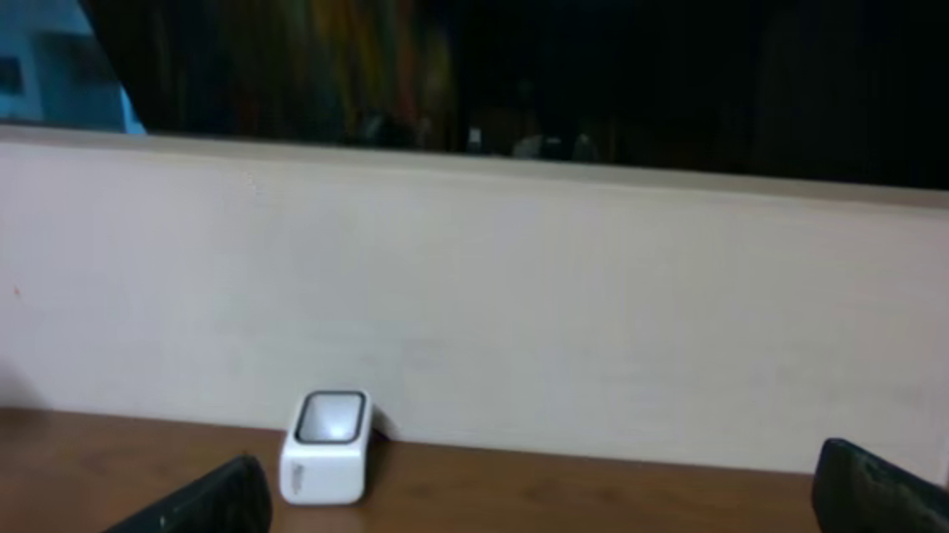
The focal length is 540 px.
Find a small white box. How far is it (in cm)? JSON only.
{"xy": [324, 448], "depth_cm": 59.2}
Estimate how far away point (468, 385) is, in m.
0.713
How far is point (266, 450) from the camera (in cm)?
69.0
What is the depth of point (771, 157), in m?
0.636
